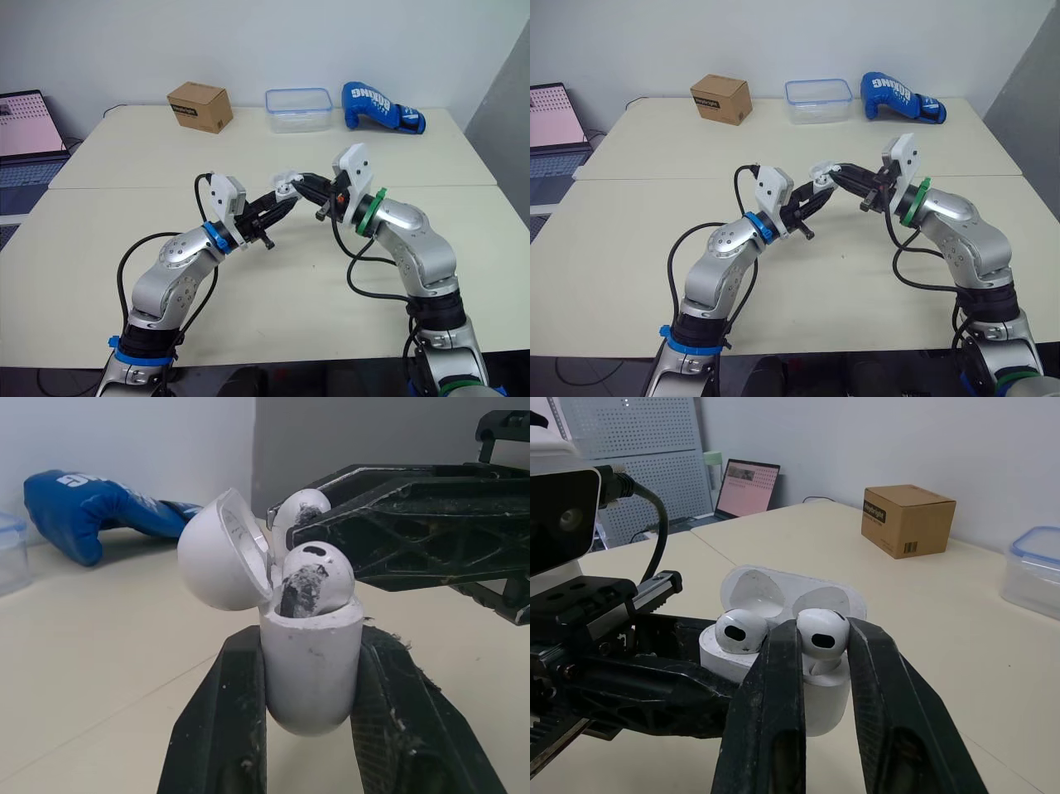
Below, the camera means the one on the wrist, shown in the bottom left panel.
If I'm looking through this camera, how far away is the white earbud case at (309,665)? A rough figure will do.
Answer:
Its depth is about 3 in.
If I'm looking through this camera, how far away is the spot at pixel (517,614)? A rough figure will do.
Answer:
Its depth is about 4 in.
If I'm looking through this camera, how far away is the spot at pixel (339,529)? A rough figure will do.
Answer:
Its depth is about 3 in.
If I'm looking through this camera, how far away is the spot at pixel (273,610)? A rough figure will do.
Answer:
Its depth is about 3 in.
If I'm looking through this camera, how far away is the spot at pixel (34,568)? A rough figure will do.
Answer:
Its depth is about 20 in.
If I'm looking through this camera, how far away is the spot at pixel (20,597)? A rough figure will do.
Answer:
Its depth is about 17 in.
